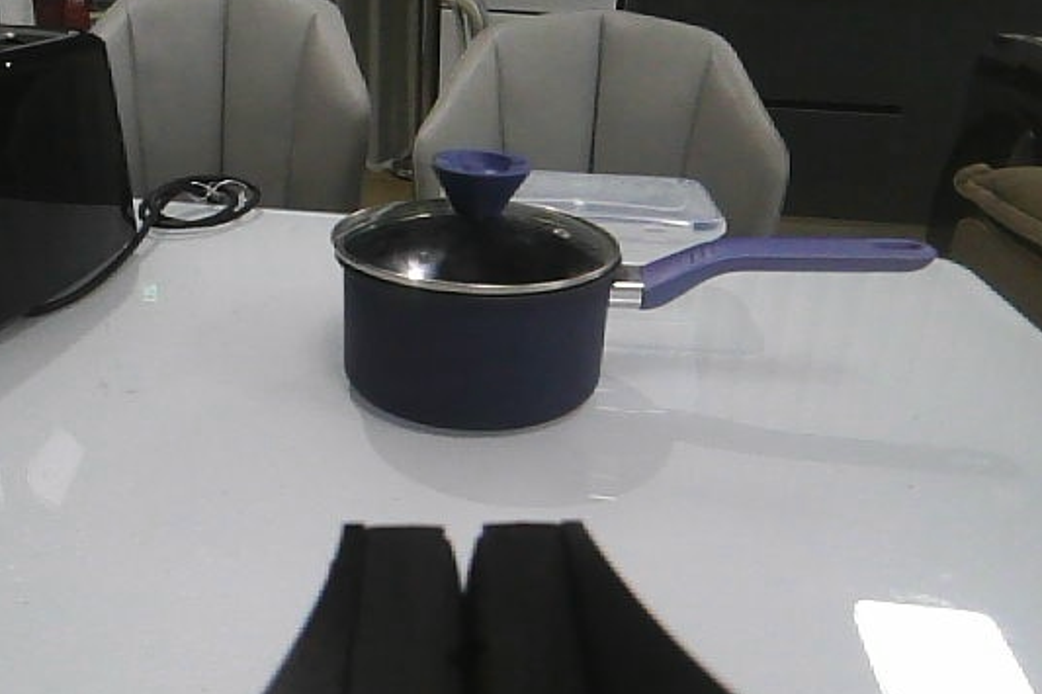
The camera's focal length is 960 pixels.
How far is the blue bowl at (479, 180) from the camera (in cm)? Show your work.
Real size ≈ 4.5 cm
Edge pixels: (442, 184), (519, 184)
Size in the image = 519 − 442 = 77 px
Depth = focal length × real size / size in the image = 960 × 4.5 / 77 = 56.1 cm
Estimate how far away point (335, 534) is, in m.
0.447
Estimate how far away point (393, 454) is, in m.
0.516
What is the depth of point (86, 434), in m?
0.520
